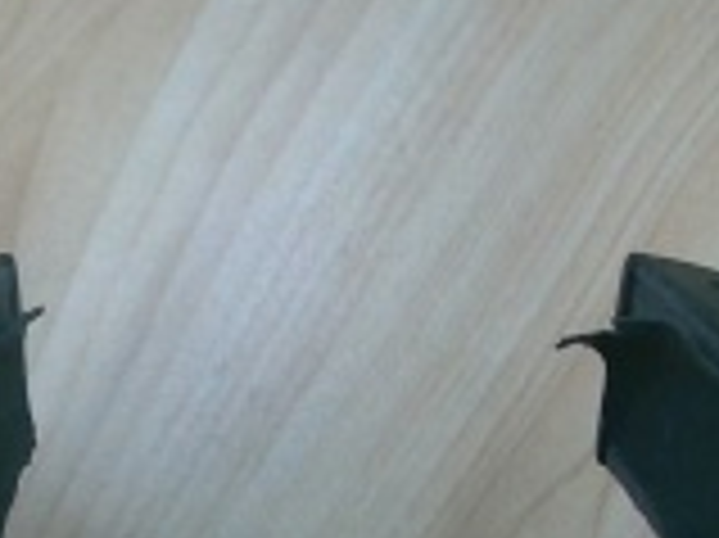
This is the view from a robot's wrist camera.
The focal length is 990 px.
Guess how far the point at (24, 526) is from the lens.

roughly 0.168 m

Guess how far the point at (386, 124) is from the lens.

roughly 0.198 m

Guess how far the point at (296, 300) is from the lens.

roughly 0.183 m

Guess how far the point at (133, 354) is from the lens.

roughly 0.181 m

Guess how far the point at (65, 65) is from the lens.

roughly 0.217 m

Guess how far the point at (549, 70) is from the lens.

roughly 0.200 m

